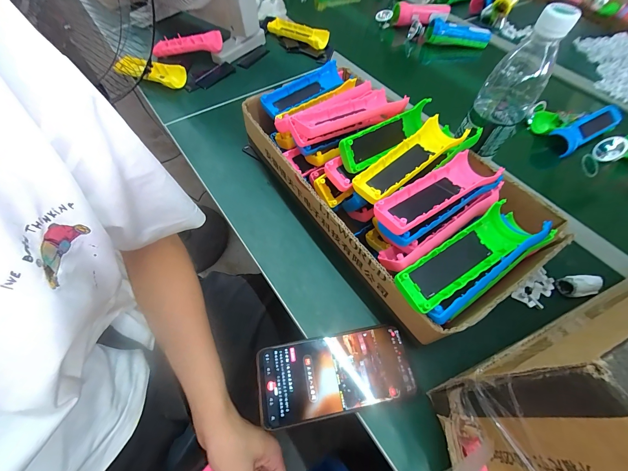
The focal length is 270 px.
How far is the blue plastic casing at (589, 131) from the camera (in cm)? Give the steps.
Opposite edges: (550, 136), (613, 105)
True size parallel to the image plane: about 13.2 cm
Size in pixels = sqrt((613 - 550)^2 + (136 - 105)^2) = 70 px
Depth = focal length * true size / size in pixels = 270 * 13.2 / 70 = 50.9 cm
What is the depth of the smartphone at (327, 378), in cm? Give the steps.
Opposite edges: (259, 392), (408, 361)
True size parallel to the image plane: about 16.3 cm
Size in pixels = sqrt((408 - 259)^2 + (392 - 361)^2) = 152 px
Depth = focal length * true size / size in pixels = 270 * 16.3 / 152 = 29.0 cm
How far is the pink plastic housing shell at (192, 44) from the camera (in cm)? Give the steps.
Opposite edges: (153, 46), (223, 41)
True size parallel to the image plane: about 15.0 cm
Size in pixels = sqrt((223 - 153)^2 + (46 - 41)^2) = 70 px
Depth = focal length * true size / size in pixels = 270 * 15.0 / 70 = 57.9 cm
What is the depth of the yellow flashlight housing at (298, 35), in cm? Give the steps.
Opposite edges: (266, 25), (328, 41)
True size parallel to the image plane: about 15.3 cm
Size in pixels = sqrt((328 - 266)^2 + (41 - 25)^2) = 64 px
Depth = focal length * true size / size in pixels = 270 * 15.3 / 64 = 64.5 cm
